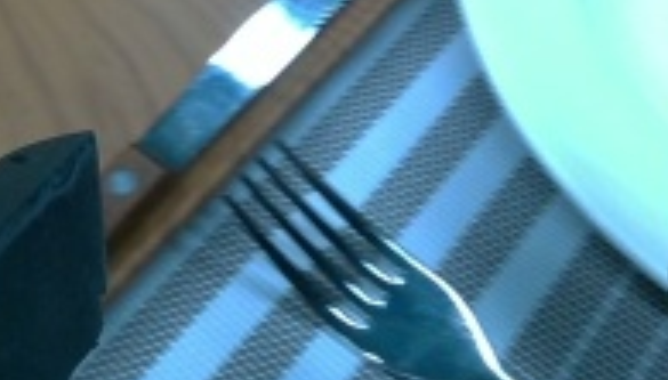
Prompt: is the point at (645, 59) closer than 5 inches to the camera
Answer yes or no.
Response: no

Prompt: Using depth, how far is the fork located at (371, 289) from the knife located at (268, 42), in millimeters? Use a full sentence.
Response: The fork located at (371, 289) and the knife located at (268, 42) sit about 67 millimeters from each other.

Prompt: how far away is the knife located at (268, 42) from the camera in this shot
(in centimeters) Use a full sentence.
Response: The distance from the camera to the knife located at (268, 42) is 18.6 centimeters.

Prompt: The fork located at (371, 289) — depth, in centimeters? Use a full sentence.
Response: The camera is separated from the fork located at (371, 289) by 16.8 centimeters.

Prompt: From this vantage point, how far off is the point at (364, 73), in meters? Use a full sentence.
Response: The camera sees the point at (364, 73) at a depth of 0.191 meters.

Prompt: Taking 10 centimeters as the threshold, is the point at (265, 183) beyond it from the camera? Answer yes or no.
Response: yes

